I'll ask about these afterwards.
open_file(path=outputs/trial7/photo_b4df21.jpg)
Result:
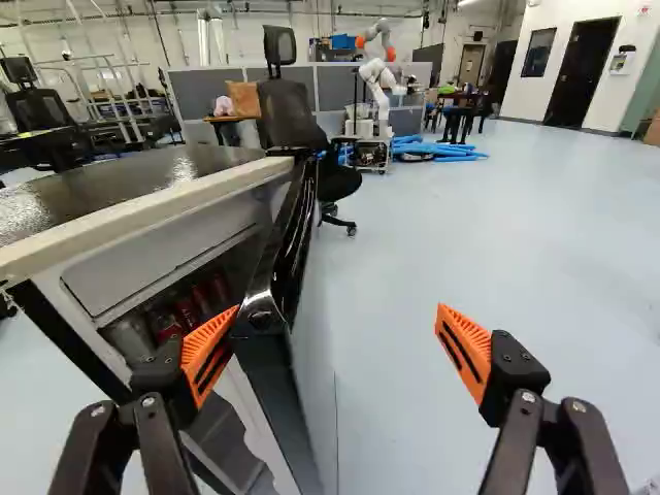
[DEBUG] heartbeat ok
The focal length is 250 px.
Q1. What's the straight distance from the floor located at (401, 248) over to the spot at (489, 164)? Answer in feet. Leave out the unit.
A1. 8.4

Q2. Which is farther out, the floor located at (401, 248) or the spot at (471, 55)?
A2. spot at (471, 55)

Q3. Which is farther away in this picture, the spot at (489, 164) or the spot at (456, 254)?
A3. spot at (489, 164)

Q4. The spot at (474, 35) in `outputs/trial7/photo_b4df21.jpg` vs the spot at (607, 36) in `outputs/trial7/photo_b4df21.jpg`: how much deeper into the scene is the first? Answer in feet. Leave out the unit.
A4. 7.0

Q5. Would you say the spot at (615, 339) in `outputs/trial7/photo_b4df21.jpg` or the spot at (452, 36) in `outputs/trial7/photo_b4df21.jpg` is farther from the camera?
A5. spot at (452, 36) in `outputs/trial7/photo_b4df21.jpg`

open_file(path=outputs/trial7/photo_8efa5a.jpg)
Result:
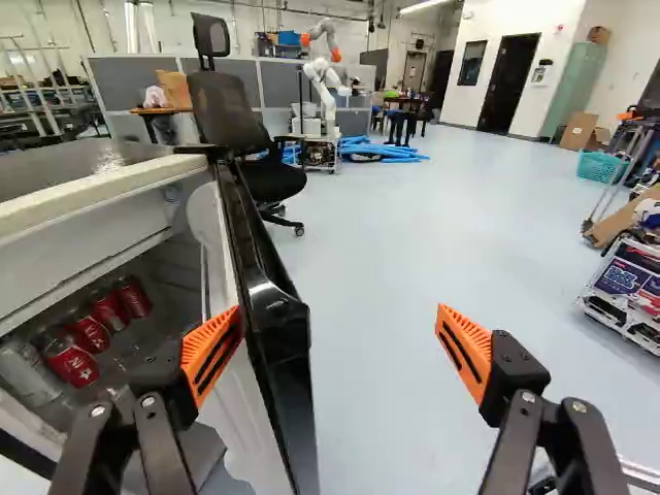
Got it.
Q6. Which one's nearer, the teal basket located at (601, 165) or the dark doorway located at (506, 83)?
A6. teal basket

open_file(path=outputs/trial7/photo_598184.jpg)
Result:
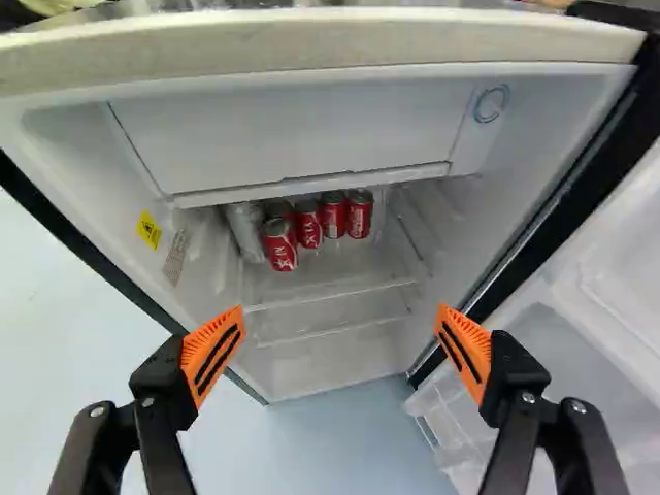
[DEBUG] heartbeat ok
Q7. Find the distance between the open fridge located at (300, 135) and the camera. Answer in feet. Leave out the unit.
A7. 0.8

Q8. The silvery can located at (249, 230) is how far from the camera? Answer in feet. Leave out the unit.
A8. 1.5

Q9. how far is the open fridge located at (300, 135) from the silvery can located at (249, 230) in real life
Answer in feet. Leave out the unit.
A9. 0.9

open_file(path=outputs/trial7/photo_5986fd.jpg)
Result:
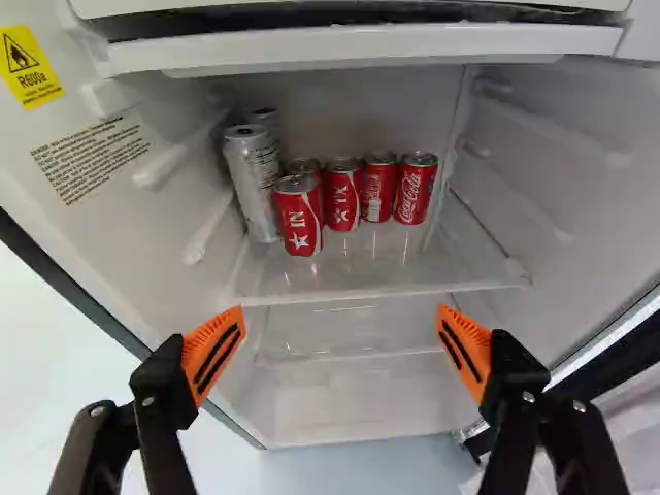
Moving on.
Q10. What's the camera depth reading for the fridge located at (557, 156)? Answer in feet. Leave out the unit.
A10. 0.8

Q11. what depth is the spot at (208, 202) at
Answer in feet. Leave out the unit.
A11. 0.9

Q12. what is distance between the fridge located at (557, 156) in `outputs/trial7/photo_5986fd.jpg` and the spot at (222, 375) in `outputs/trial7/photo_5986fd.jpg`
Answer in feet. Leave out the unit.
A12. 1.5

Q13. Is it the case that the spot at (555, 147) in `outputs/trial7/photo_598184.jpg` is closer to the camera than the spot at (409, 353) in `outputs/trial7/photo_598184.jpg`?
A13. Yes

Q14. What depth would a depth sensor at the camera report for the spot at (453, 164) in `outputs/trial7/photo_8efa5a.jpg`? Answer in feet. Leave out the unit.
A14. 12.1

